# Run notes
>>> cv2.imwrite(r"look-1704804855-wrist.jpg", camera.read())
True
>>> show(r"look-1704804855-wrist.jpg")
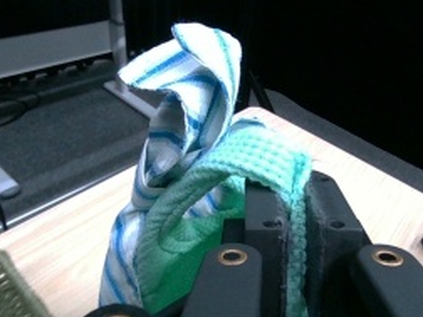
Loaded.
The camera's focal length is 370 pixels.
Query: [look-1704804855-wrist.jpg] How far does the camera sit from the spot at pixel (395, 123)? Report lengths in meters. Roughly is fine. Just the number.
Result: 1.4
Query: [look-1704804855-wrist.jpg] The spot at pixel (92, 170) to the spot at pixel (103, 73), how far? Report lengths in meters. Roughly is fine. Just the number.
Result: 0.9
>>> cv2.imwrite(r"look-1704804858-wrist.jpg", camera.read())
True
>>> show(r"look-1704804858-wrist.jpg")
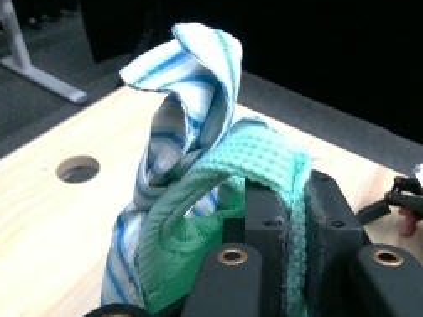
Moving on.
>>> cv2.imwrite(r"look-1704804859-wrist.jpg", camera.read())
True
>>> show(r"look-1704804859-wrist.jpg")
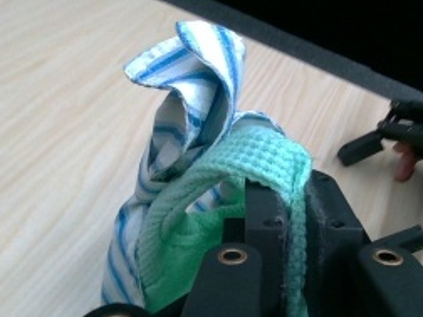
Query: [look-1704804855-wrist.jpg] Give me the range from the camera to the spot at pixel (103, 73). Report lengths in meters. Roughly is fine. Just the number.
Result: 2.3
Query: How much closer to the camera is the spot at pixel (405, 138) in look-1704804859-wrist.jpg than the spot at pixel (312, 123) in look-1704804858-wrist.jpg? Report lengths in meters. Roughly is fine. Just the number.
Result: 1.3
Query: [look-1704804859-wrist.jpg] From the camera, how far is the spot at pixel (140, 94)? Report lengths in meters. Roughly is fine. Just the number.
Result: 0.4
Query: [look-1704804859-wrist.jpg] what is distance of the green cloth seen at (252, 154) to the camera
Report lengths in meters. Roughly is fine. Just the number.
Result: 0.1
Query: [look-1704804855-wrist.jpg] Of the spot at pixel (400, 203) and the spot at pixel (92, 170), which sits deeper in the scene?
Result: spot at pixel (92, 170)
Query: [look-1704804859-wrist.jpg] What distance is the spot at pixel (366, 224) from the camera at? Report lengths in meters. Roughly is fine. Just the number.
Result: 0.3
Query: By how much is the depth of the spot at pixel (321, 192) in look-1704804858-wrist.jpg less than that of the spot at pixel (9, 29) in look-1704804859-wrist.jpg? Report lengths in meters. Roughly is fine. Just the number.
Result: 0.3
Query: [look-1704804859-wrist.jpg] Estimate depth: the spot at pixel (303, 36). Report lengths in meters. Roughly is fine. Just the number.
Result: 1.3
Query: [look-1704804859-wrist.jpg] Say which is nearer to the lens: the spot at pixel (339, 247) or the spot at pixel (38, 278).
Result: spot at pixel (339, 247)
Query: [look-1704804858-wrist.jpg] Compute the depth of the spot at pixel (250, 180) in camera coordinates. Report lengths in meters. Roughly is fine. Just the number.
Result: 0.1
